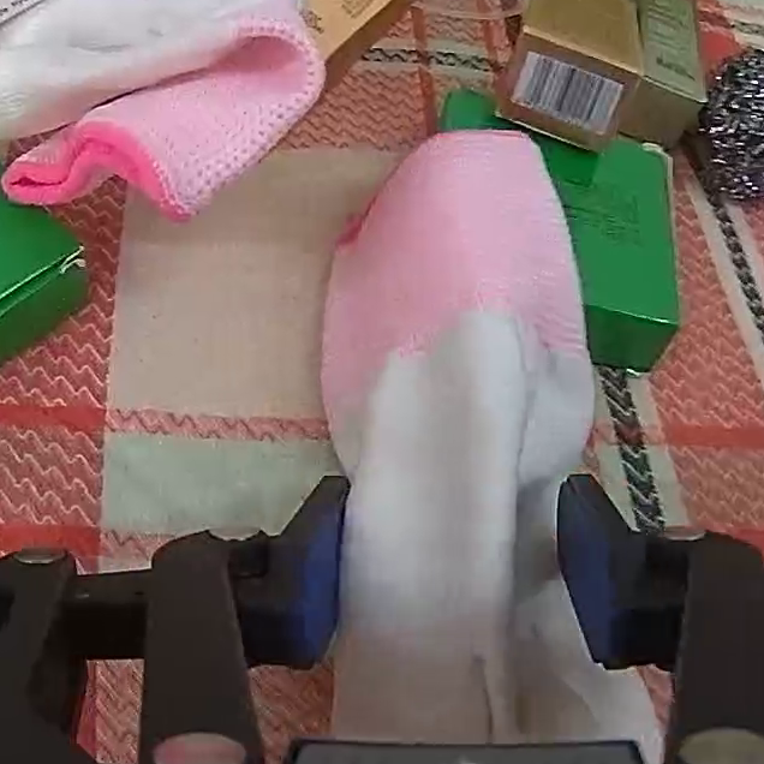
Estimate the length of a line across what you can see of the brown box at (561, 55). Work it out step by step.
True size ≈ 3.1 cm
Edges: (518, 39), (637, 83)
Apparent size = sqrt((637 - 518)^2 + (83 - 39)^2) = 127 px
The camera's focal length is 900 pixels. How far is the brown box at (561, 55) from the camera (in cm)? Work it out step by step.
Distance from the camera = focal length * true size / apparent size = 900 * 3.1 / 127 = 22.0 cm
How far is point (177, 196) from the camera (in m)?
0.14
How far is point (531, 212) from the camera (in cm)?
17.6
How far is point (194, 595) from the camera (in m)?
0.09
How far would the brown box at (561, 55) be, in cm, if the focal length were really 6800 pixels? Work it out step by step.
Distance from the camera = focal length * true size / apparent size = 6800 * 3.1 / 127 = 166.0 cm
